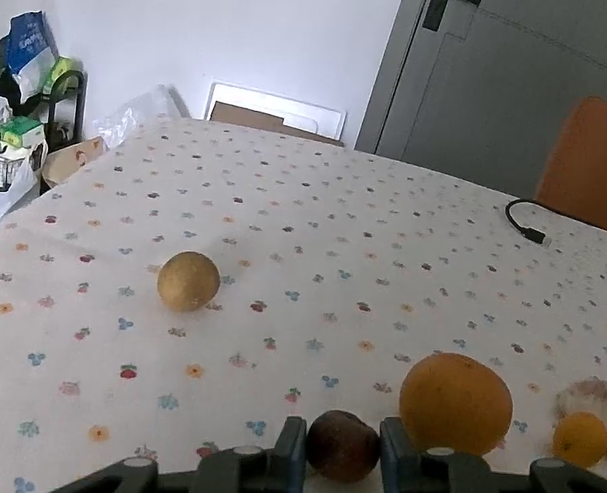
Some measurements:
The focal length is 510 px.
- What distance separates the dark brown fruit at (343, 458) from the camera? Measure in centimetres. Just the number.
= 13.7
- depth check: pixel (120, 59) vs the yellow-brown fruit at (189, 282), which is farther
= pixel (120, 59)
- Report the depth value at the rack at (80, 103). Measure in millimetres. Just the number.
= 1686
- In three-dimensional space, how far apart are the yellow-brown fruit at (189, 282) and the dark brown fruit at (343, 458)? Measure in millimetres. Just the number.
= 106
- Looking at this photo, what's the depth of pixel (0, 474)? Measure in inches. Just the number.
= 4.9
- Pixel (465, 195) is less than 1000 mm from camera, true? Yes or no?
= yes
